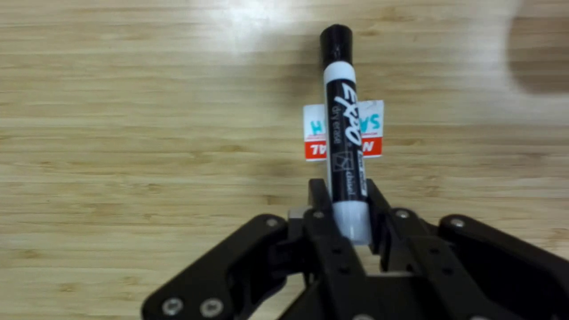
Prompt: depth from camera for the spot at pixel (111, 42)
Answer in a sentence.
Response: I'd estimate 194 millimetres.

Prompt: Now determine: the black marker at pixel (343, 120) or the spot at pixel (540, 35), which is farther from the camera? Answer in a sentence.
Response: The more distant is the spot at pixel (540, 35).

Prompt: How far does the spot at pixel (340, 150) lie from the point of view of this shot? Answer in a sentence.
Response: Its depth is about 156 millimetres.

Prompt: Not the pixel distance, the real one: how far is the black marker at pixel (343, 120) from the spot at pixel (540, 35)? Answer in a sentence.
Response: It's about 129 millimetres.

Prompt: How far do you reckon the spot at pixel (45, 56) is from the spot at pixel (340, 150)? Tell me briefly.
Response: ~187 millimetres

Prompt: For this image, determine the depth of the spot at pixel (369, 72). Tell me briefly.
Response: 196 millimetres, roughly.

